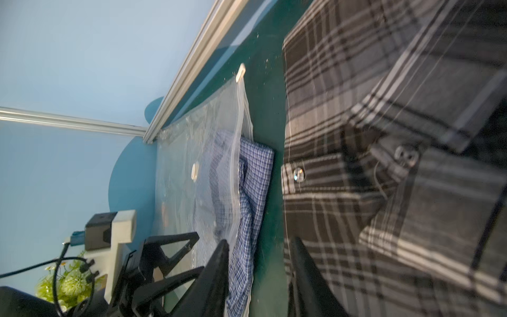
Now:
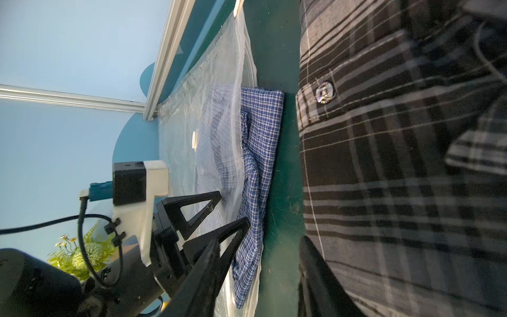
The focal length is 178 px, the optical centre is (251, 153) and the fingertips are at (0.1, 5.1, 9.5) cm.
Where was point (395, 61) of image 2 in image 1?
[336, 171]
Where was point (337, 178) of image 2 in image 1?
[305, 236]
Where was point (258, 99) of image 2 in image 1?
[253, 153]
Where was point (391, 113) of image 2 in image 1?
[334, 202]
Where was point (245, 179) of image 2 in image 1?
[240, 218]
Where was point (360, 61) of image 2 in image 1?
[319, 164]
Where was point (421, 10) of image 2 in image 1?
[351, 142]
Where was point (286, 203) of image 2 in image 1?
[273, 242]
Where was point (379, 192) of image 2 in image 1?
[331, 250]
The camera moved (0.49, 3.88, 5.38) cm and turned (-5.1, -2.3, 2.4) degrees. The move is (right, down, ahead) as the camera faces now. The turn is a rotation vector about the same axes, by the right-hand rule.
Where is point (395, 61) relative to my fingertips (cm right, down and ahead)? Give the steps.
Same point in image 1: (336, 171)
Lens distortion: small, but non-square pixels can throw off triangulation
Depth ≈ 9.0 cm
Right of the camera ≈ 7.3 cm
Down from the camera ≈ -4.4 cm
Offset = (right, down, depth) - fingertips = (7.3, -4.4, 9.0) - (0.1, 5.1, 9.5) = (7.2, -9.5, -0.5) cm
Would the fingertips close on that exact spot? no
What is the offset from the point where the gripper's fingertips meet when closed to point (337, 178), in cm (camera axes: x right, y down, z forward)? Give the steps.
Same point in image 1: (305, 236)
Lens distortion: small, but non-square pixels can throw off triangulation
Depth ≈ 11.5 cm
Right of the camera = (x - centre x) * depth / focal length = (337 - 251) * 11.5 / 178 = 5.6 cm
Down from the camera = (y - centre y) * depth / focal length = (178 - 153) * 11.5 / 178 = 1.6 cm
Offset = (right, down, depth) - fingertips = (5.6, 1.6, 11.5) - (0.1, 5.1, 9.5) = (5.5, -3.5, 2.0) cm
Would the fingertips close on that exact spot? no
